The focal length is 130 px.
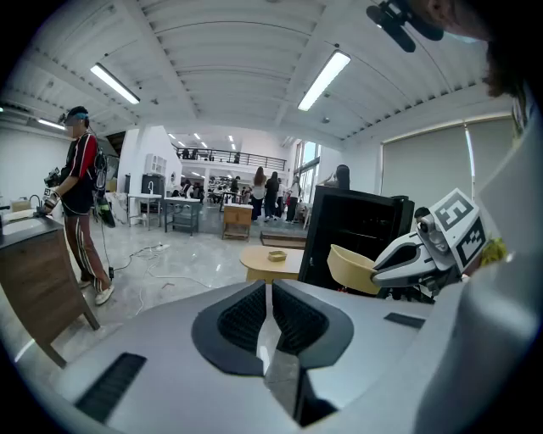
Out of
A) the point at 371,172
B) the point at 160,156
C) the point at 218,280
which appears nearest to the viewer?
the point at 218,280

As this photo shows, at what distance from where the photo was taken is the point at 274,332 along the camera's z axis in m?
0.80

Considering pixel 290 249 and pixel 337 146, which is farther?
pixel 337 146

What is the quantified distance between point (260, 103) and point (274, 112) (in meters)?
0.36

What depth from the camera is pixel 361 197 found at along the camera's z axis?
16.93 inches

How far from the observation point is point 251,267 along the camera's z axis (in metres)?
0.93

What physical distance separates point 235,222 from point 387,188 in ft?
10.14

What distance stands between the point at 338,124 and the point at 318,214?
3.01m

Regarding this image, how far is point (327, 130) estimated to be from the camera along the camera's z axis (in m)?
2.63

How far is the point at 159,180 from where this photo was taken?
2.65 m

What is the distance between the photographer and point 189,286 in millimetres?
1101

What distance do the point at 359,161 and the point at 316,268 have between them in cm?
292.0

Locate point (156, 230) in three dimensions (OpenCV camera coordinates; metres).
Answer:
(-2.558, 0.279, 2.315)

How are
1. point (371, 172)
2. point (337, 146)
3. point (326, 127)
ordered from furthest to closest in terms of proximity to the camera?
1. point (337, 146)
2. point (326, 127)
3. point (371, 172)

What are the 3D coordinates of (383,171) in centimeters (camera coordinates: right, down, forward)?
(221.3, -90.4, 193.8)

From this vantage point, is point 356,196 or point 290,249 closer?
point 356,196

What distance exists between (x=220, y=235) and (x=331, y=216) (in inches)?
107.19

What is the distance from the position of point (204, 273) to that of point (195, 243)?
0.98m

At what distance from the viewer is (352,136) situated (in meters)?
2.50

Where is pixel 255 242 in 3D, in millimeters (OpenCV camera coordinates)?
(-316, 542, 2714)

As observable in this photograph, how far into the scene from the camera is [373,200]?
41.1cm

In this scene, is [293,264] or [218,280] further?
[218,280]

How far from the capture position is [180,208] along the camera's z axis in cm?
258.8
